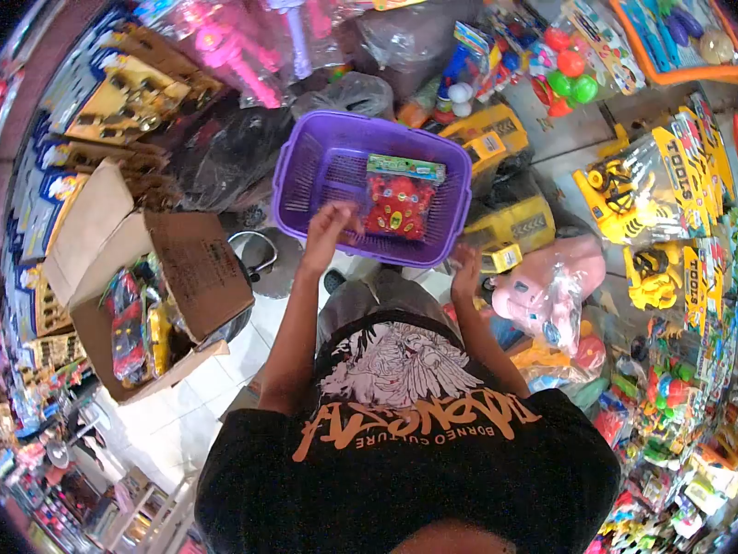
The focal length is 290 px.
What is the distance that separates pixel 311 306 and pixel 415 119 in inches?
34.99

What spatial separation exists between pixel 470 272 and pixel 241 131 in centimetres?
83.7

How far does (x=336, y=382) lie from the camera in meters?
0.369

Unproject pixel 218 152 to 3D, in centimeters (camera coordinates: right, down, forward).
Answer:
(-51.2, -42.1, 80.1)

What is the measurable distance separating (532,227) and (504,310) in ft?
1.124

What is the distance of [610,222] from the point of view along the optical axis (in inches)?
16.63

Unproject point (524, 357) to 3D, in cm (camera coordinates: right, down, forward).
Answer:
(62.4, 32.4, 99.1)

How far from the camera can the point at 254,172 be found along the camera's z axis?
95.1cm

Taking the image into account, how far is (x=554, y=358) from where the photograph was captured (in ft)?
3.059

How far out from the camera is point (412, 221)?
2.270 ft

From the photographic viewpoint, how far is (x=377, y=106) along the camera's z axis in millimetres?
704

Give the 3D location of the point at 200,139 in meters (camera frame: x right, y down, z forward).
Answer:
(-0.577, -0.468, 0.761)

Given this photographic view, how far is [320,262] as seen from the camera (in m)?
0.447

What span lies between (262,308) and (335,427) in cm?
138.0

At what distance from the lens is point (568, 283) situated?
2.282 ft

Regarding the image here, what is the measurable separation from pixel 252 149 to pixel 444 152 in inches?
26.47

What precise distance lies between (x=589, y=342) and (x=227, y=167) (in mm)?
1452

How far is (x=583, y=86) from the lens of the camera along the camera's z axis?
13.24 inches
